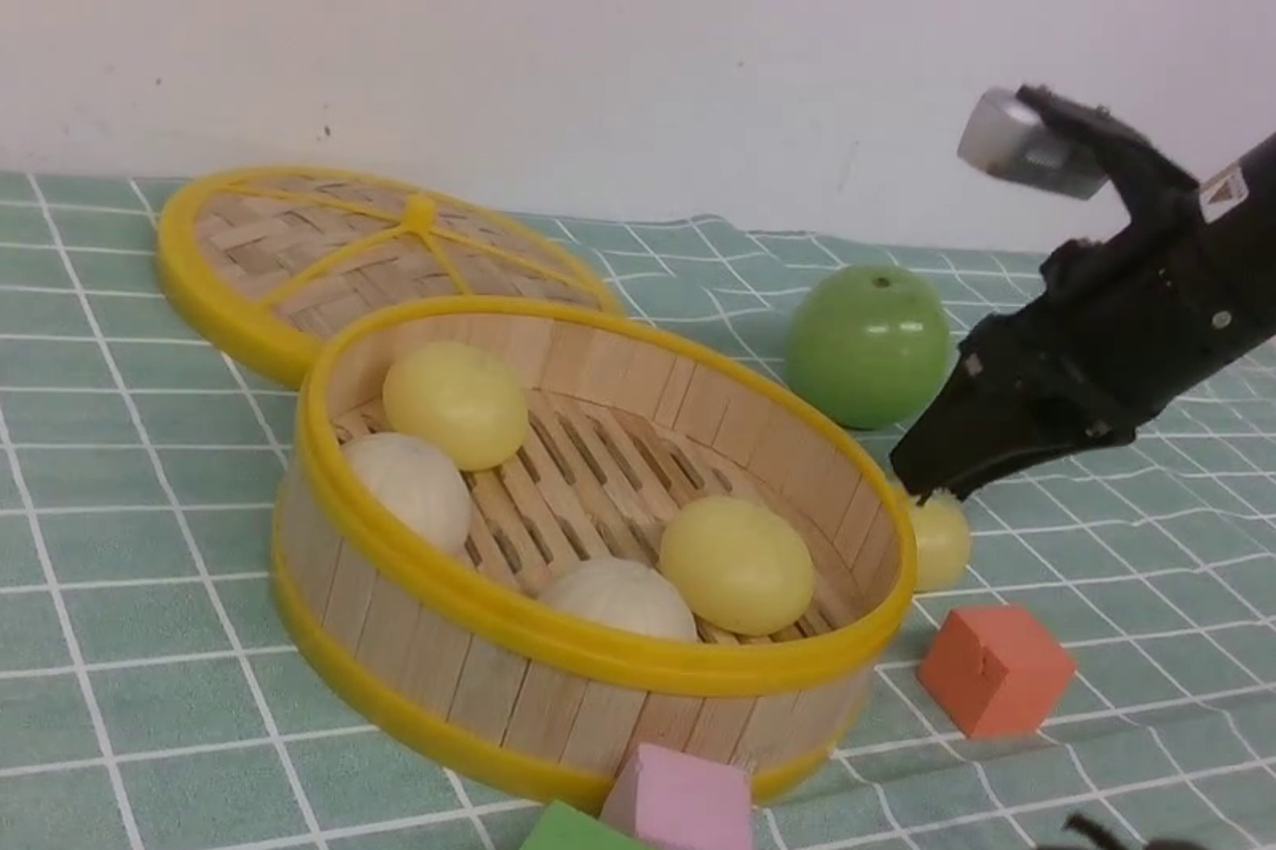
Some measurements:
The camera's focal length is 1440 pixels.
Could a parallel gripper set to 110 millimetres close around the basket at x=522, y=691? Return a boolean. False
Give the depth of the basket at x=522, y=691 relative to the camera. 416 millimetres.
